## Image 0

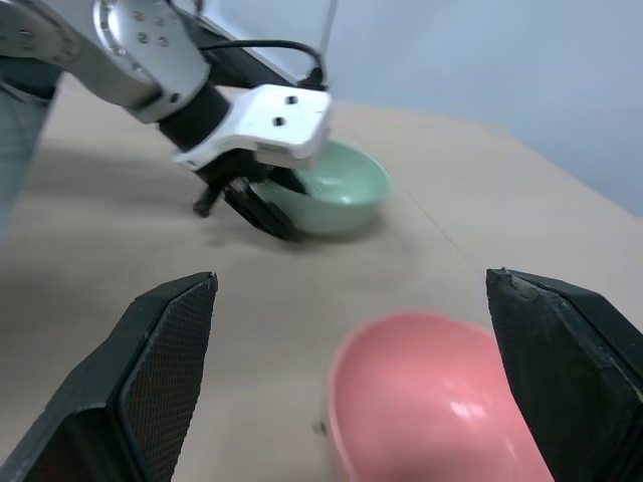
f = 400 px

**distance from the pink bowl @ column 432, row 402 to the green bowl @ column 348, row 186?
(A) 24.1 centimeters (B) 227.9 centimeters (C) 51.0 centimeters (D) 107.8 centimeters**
A

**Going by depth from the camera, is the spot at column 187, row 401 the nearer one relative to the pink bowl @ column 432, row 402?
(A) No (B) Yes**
B

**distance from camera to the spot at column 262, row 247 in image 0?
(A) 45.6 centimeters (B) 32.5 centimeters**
B

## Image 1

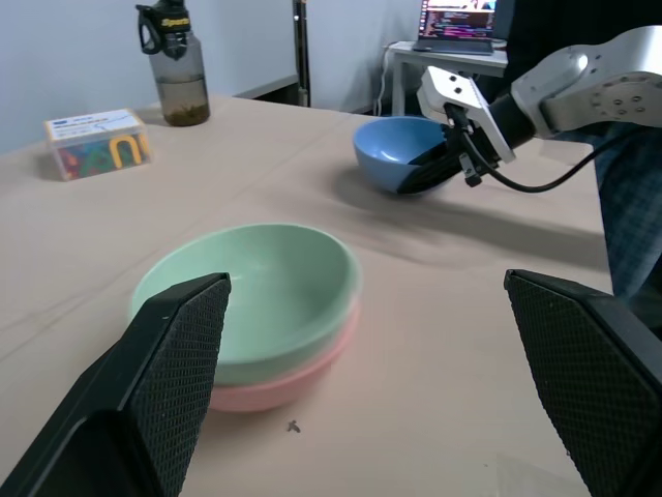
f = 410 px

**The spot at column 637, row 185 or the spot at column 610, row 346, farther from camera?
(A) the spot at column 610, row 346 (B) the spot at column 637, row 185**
B

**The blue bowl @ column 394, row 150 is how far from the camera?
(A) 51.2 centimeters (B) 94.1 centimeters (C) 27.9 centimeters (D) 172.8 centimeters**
A

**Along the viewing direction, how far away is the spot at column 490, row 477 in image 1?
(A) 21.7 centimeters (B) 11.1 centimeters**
A

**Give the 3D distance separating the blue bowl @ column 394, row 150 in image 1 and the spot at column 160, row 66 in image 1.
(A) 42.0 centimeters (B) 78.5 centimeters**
A

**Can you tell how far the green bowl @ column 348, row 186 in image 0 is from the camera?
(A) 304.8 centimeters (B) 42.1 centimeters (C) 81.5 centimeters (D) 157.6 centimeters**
B

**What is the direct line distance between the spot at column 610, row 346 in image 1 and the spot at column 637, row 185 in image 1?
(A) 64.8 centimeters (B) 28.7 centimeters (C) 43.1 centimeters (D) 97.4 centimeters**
D

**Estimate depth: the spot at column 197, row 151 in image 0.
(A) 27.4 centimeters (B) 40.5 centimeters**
A

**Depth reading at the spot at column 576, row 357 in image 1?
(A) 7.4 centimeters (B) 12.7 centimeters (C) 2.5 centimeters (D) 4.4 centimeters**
A

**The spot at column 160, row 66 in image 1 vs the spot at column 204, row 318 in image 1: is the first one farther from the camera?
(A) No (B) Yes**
B

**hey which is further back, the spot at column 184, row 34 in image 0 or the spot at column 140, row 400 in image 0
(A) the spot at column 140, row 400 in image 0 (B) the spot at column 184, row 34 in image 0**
B

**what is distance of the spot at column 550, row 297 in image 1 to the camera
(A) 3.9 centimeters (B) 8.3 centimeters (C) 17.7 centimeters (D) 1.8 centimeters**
B

